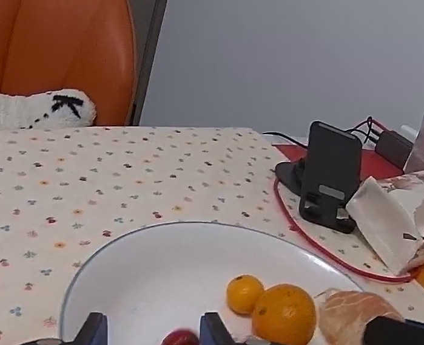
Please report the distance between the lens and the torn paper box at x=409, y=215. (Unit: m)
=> 0.388 m
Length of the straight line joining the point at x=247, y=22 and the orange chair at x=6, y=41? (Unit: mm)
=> 851 mm
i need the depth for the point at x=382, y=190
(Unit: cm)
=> 41.1 cm
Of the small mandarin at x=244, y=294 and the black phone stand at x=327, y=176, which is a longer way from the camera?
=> the black phone stand
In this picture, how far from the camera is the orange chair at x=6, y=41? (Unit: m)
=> 0.712 m
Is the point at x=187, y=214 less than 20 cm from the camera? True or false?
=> false
